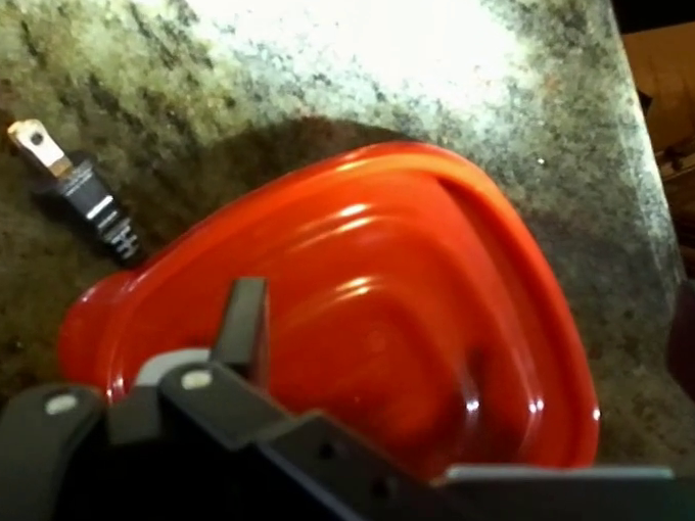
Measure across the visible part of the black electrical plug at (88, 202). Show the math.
Actual size ≈ 5.4 cm
Endpoints: (11, 125), (143, 257)
Apparent size = √((143 − 11)² + (257 − 125)²) = 187 px
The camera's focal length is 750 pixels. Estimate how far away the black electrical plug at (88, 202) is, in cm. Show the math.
Distance from the camera = focal length × actual size / apparent size = 750 × 5.4 / 187 = 21.7 cm
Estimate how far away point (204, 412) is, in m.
0.107
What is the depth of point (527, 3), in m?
0.254
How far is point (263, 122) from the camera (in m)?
0.244
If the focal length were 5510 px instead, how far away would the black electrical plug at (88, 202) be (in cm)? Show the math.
Distance from the camera = focal length × actual size / apparent size = 5510 × 5.4 / 187 = 159.1 cm
